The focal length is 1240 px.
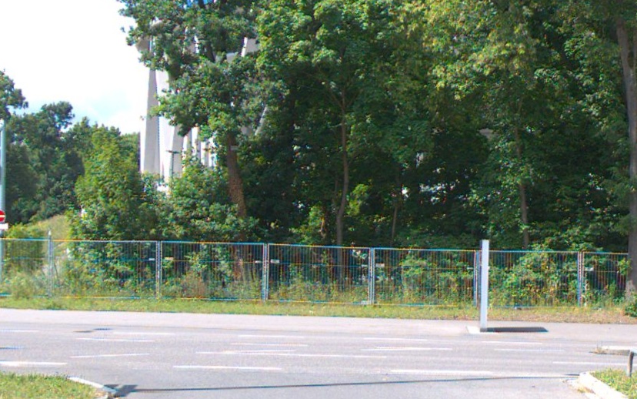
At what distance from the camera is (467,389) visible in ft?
49.6

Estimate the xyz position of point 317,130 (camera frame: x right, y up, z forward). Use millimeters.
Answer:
(-13, 2370, 45341)

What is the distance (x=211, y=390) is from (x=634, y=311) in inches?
1025

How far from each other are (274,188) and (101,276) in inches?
275

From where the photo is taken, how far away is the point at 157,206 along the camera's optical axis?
4402cm

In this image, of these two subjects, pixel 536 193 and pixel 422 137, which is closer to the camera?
pixel 422 137

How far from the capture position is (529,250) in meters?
42.7

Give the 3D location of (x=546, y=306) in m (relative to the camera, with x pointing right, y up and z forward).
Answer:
(7.57, -3.38, 40.68)

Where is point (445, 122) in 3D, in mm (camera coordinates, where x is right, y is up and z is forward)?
(4620, 2661, 45022)

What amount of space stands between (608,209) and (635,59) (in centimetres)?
578

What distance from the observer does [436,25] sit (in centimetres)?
4360

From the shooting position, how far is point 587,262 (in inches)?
1640

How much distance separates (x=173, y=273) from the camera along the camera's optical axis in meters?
43.3

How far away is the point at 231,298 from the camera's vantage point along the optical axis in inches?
1642

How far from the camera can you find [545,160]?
43.6 metres

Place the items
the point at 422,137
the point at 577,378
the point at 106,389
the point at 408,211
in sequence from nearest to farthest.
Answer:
the point at 106,389 < the point at 577,378 < the point at 422,137 < the point at 408,211

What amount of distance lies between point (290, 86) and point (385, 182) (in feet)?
15.9

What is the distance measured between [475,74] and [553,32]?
302cm

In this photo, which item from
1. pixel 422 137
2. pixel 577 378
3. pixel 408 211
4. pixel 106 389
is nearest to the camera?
pixel 106 389

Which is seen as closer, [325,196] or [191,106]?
[191,106]

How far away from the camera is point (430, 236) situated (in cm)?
4486

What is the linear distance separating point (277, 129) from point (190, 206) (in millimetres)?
4709
